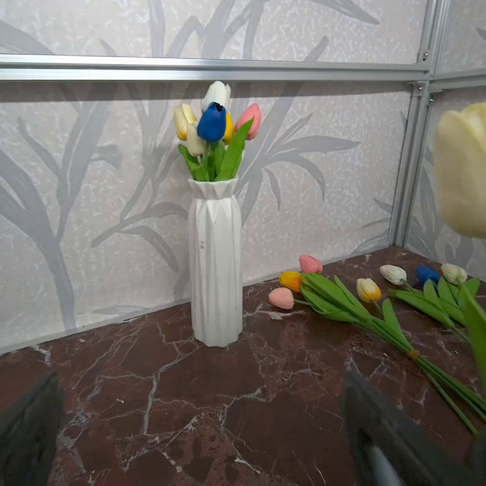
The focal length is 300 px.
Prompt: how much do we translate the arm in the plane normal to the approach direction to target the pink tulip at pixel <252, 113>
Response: 7.3 cm to the right and 2.8 cm up.

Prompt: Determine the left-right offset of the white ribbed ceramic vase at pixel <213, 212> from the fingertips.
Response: 2.0 cm to the right, roughly.

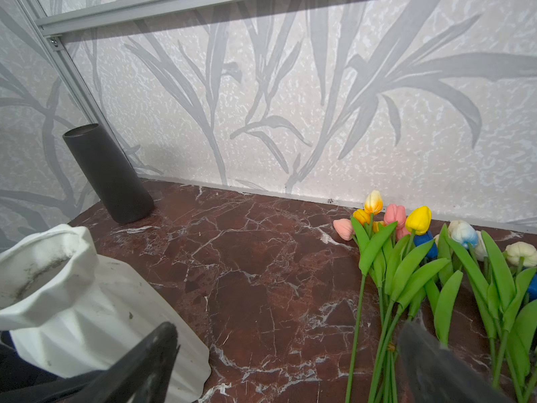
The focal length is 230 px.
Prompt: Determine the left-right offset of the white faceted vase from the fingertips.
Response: 14.8 cm to the left, roughly.

